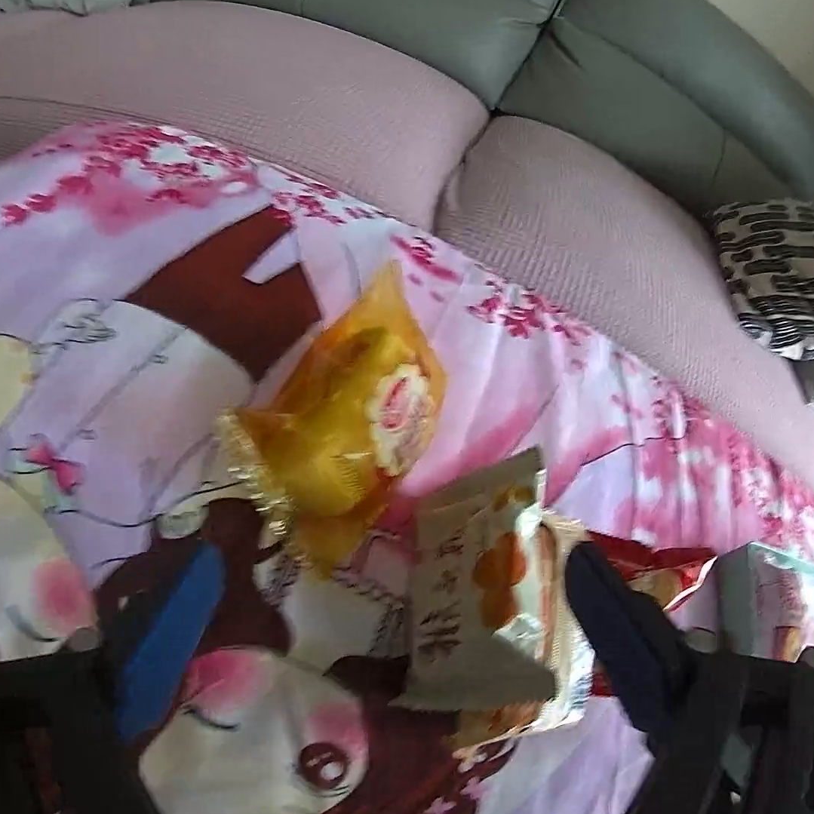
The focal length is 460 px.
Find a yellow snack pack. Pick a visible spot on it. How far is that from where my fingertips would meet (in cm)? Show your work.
Where the fingertips would meet: at (387, 540), depth ≈ 13.1 cm
Yellow snack pack: at (320, 460), depth ≈ 14.4 cm
Ahead = object depth - fingertip depth = 14.4 - 13.1 = 1.3 cm
Right of the fingertips ≈ -2.1 cm
Down from the fingertips ≈ -2.2 cm
Straight-line distance = sqrt(ahead^2 + right^2 + down^2) = sqrt(1.3^2 + (-2.1)^2 + (-2.2)^2) = 3.3 cm
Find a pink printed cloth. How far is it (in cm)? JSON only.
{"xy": [2, 453], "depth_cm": 12.9}
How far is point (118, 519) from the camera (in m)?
0.142
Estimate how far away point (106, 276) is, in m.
0.185
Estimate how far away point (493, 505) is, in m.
0.150
